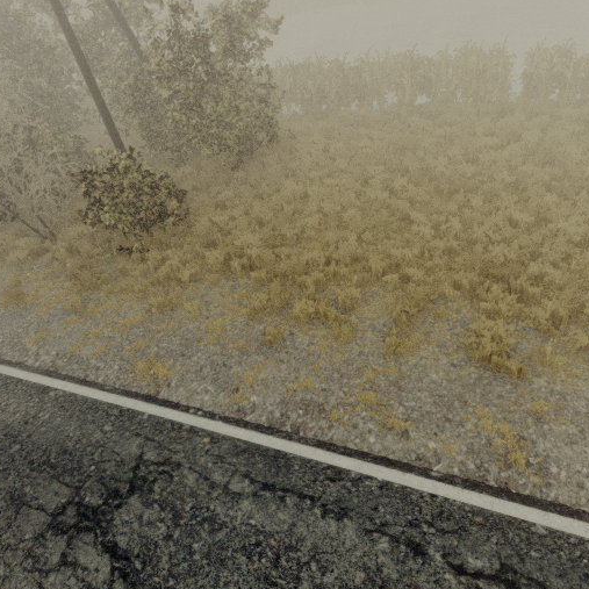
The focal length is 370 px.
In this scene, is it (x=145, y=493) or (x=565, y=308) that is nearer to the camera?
(x=145, y=493)

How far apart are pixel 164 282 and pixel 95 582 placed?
571cm

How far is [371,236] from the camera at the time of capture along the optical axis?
9.14 m

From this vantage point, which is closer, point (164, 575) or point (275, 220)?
point (164, 575)

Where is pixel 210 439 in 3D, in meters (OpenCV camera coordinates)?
(-1.31, 2.27, 6.07)

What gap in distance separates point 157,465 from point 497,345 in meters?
5.72

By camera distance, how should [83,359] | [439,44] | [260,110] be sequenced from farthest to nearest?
[439,44]
[260,110]
[83,359]

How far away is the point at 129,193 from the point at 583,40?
74.5 feet

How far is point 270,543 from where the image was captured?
4.89m

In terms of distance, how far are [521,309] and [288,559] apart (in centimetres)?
554

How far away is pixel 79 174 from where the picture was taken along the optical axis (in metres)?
8.69

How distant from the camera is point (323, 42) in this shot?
26942mm

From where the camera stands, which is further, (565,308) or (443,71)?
(443,71)

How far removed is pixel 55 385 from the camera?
24.6ft

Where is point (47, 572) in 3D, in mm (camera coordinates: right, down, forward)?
(-3193, 3571, 5141)

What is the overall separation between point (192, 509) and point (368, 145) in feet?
37.7

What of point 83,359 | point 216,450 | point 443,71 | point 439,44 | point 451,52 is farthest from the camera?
point 439,44

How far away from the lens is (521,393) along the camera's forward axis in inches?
226

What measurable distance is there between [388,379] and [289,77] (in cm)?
1577

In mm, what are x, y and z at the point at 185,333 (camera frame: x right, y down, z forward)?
(-2303, 811, 8014)

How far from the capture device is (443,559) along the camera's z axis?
4.45 meters

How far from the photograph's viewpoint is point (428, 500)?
4916 mm

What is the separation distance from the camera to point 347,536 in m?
4.79
